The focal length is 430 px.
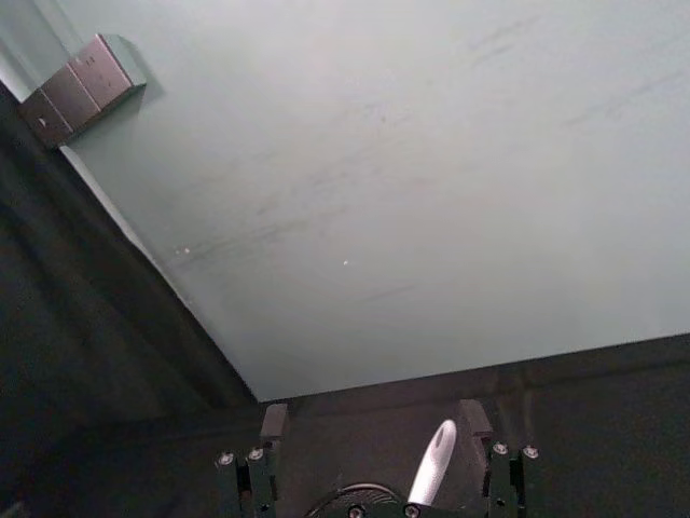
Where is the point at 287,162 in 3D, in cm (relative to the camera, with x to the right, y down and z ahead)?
(-10.0, -17.0, 74.2)

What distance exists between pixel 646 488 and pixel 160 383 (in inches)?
36.43

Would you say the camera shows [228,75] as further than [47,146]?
No

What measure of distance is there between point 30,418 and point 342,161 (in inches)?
29.92

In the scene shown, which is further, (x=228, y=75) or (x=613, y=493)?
(x=228, y=75)

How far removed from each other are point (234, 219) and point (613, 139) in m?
0.647

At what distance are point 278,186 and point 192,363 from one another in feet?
1.599

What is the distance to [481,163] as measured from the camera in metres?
0.655

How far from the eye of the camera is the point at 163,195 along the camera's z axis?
33.52 inches

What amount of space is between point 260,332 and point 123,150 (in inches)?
18.67

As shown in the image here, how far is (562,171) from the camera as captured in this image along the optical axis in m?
0.629

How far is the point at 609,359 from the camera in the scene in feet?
1.285

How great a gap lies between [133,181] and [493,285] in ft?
2.388

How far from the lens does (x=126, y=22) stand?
68.7cm

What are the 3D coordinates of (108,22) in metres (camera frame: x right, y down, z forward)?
(-0.390, -0.393, 0.694)

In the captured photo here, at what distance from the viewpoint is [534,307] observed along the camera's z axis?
755 mm

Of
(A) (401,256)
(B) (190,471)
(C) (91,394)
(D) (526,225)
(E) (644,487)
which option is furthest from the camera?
(C) (91,394)

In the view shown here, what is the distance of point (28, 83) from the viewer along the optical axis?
0.784 meters

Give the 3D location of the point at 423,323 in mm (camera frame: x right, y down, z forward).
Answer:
(155, 125, 837)

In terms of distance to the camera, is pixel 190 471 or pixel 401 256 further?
pixel 401 256

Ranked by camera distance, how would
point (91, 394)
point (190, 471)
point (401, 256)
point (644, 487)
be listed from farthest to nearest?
point (91, 394) → point (401, 256) → point (190, 471) → point (644, 487)

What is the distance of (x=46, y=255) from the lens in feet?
2.707

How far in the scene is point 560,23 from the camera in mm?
540
